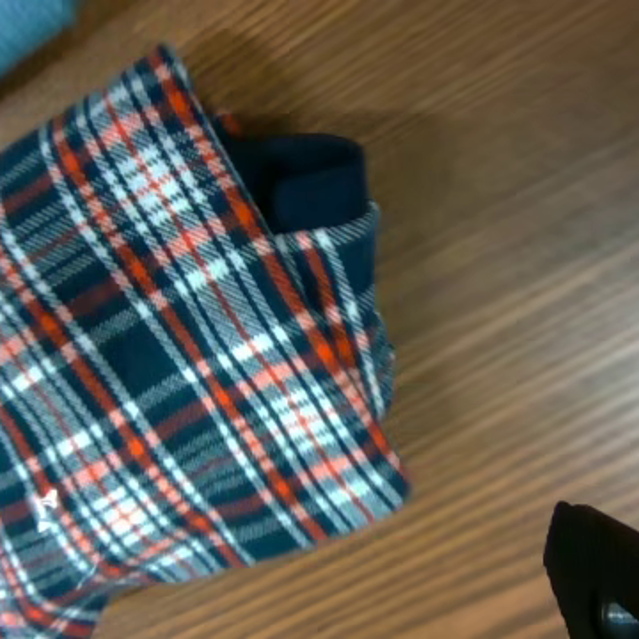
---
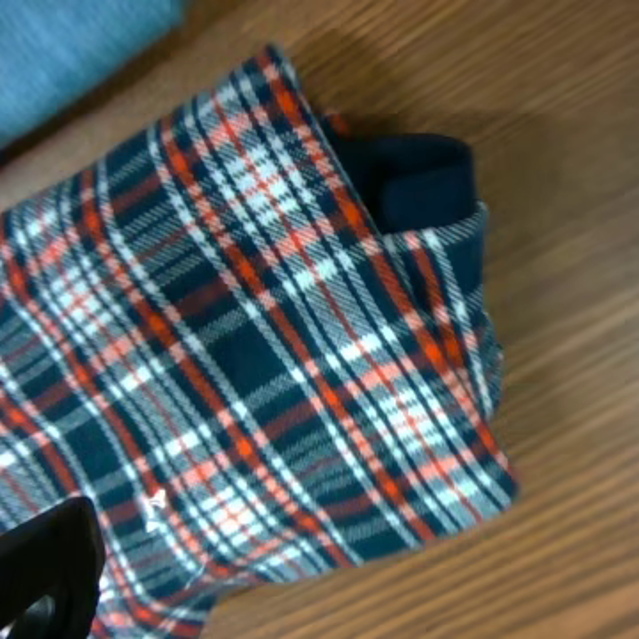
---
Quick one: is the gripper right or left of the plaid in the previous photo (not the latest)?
Right.
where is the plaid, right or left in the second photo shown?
Left.
